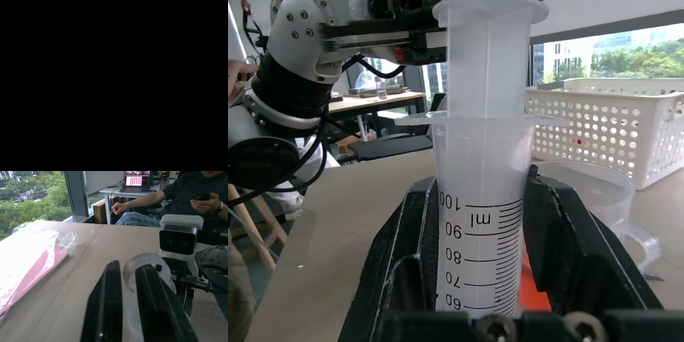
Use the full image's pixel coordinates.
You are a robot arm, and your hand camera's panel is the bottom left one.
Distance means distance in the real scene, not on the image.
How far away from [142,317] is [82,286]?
1.071 ft

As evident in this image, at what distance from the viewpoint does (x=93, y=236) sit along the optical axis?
0.584 m

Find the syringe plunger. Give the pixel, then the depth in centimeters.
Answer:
(130, 268), 10.8 centimeters

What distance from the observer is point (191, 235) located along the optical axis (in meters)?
0.160

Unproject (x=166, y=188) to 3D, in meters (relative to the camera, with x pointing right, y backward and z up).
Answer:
(0.349, -0.954, 0.454)

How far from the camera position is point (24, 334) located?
0.287 m

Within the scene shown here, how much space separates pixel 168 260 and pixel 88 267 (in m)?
0.289

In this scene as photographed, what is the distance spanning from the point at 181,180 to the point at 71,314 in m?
0.993

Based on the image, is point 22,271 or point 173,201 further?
point 173,201

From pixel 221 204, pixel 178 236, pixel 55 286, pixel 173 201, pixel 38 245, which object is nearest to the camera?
pixel 178 236

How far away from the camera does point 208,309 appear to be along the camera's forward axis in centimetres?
30.6

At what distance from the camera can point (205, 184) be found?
2.860ft

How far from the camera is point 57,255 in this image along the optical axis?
46.5cm

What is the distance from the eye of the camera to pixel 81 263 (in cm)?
45.5

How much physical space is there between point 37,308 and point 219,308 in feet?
1.315

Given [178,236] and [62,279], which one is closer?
[178,236]

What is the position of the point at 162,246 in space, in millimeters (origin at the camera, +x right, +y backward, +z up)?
(63, -188, 13)

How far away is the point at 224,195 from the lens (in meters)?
0.850
